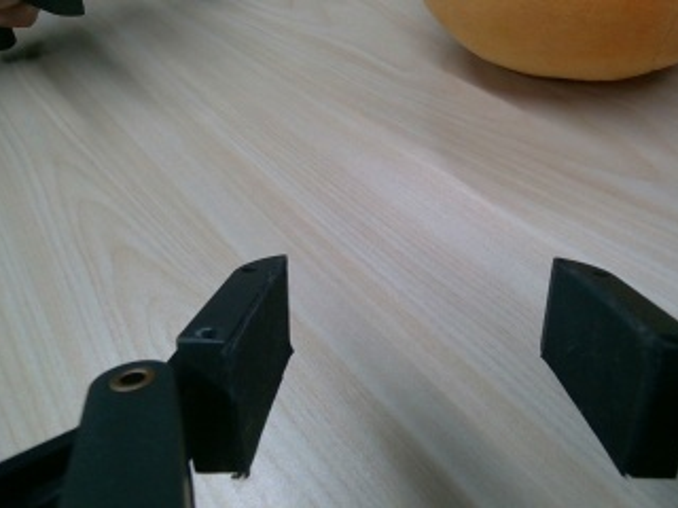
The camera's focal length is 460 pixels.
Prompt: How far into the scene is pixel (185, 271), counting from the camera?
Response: 0.189 m

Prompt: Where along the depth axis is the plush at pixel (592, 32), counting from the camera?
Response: 0.155 m

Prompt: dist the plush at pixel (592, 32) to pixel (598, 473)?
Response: 0.143 m

